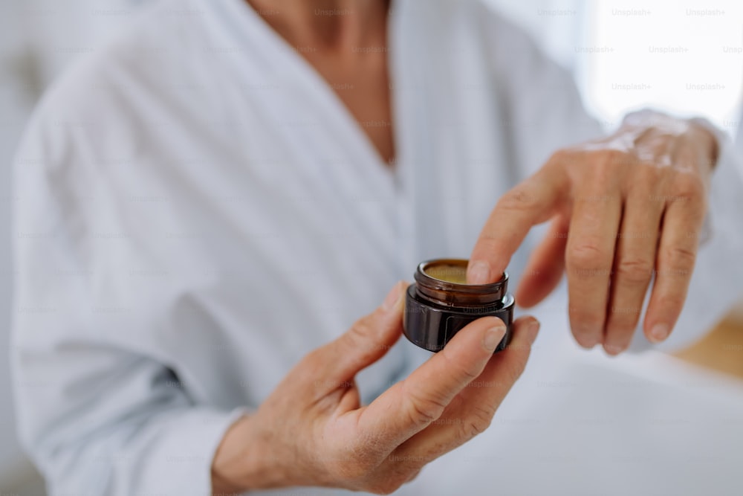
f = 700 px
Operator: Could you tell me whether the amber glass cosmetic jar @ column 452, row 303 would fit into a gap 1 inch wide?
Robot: no
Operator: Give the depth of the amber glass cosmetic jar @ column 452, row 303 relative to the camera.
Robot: 12 inches
